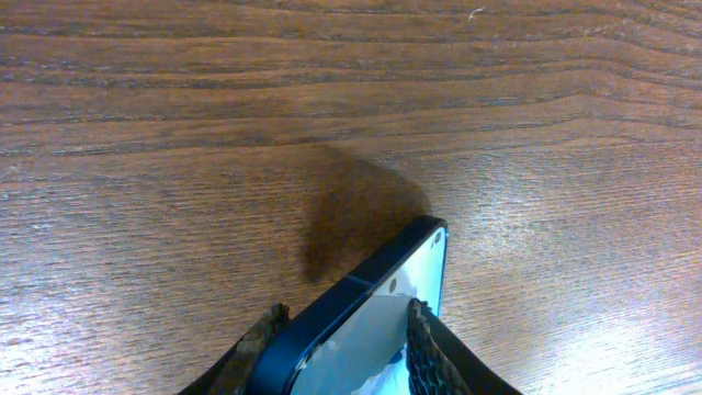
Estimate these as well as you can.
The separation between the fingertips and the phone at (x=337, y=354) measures 0.9 in.
